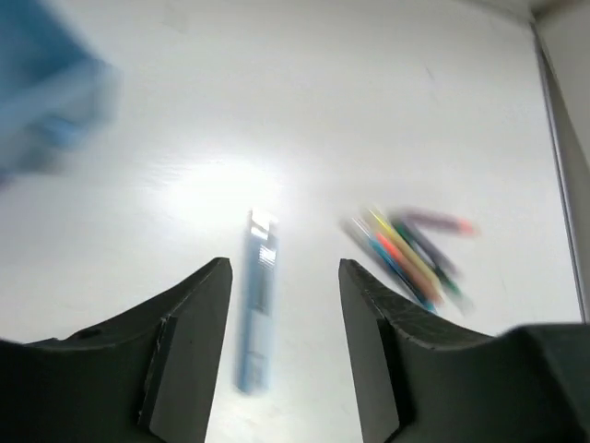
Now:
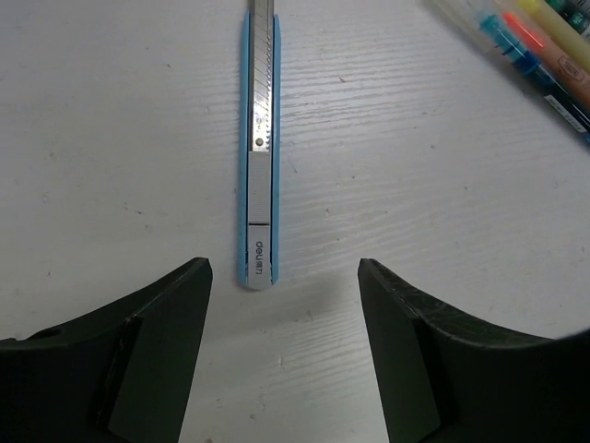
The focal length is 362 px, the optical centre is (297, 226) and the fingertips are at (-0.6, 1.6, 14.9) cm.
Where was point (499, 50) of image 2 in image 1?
[378, 256]
